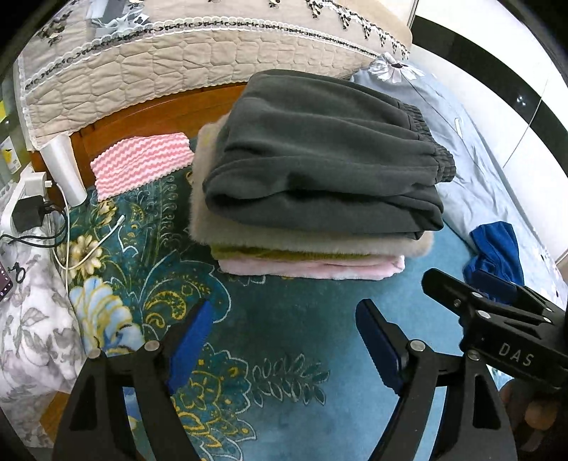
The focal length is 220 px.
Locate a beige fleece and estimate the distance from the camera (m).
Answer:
(312, 245), 0.219 m

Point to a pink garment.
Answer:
(312, 266)

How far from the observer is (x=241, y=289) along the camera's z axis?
28.8 centimetres

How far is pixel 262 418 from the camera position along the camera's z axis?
0.192m

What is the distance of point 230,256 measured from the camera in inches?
10.02

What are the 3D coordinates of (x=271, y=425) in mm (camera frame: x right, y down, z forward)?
(-13, 212, 188)

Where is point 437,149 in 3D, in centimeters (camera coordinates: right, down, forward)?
(16.7, -10.1, 17.7)

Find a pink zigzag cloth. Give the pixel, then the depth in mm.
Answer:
(142, 167), 355 mm

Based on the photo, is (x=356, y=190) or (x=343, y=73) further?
(x=343, y=73)

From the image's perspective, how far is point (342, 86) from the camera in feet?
0.605

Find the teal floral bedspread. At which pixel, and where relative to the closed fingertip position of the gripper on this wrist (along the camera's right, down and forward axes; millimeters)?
(284,355), offset (2, 104, 115)

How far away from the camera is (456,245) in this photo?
433 millimetres

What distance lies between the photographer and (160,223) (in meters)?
0.313

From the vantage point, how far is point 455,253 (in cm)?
41.6

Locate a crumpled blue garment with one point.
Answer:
(497, 252)

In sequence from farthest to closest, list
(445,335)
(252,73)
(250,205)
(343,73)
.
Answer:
(343,73) > (252,73) > (445,335) > (250,205)

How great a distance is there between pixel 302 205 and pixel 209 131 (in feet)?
0.634

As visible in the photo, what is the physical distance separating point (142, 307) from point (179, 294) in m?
0.056

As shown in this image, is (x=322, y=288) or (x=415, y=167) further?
(x=322, y=288)

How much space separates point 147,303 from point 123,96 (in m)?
0.386

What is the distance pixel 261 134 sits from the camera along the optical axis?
13.1cm

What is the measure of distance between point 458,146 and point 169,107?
879mm

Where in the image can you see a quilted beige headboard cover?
(178, 67)
